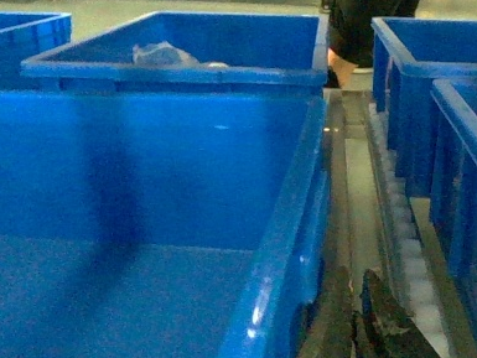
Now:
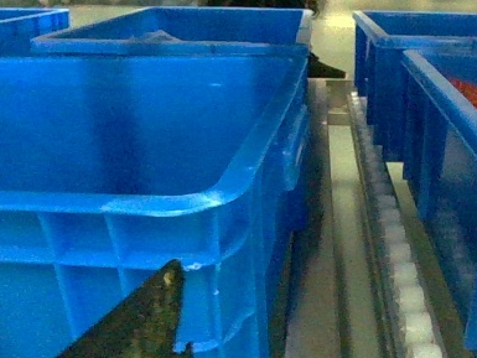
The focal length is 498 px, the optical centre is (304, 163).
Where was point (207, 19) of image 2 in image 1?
[217, 26]
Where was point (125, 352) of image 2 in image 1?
on the gripper
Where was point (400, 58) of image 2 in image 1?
[430, 89]
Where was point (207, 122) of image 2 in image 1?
[212, 166]
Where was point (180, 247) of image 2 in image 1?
out of view
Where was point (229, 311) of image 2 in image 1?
out of view
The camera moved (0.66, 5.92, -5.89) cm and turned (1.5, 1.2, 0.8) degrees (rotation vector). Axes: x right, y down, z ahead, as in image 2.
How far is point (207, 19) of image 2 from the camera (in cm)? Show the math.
Same point in image 1: (217, 26)
Lens distortion: small
With the camera's turn undone = (217, 26) rotated by (-1.5, -1.2, -0.8) degrees = (205, 41)
Shift in y = 41 - 19 = 22 px
Pixels from centre = 41 - 163 = -122 px
Depth = (focal length * move down - pixels from centre * move ahead) / shift = (498 * 5.92 - (-122) * (-5.89)) / 22 = (2948.16 - 718.58) / 22 = 2229.58 / 22 = 101.3 cm
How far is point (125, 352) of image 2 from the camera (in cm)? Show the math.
Same point in image 1: it moves with the camera, so can't triangulate
Depth by eye ~ 7.3 cm
